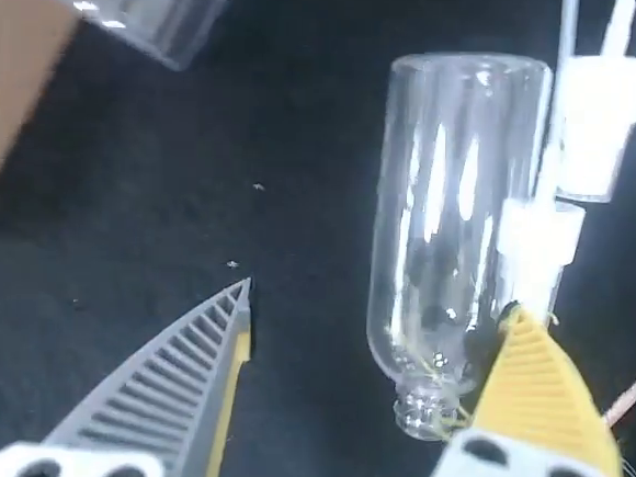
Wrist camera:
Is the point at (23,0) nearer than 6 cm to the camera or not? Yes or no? no
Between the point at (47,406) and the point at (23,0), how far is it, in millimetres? 147 mm
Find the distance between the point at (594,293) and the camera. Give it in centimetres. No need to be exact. 18 cm
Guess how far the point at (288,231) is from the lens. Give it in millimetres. 179 mm
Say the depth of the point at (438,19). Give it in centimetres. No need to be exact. 17 cm
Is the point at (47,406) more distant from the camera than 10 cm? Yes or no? yes
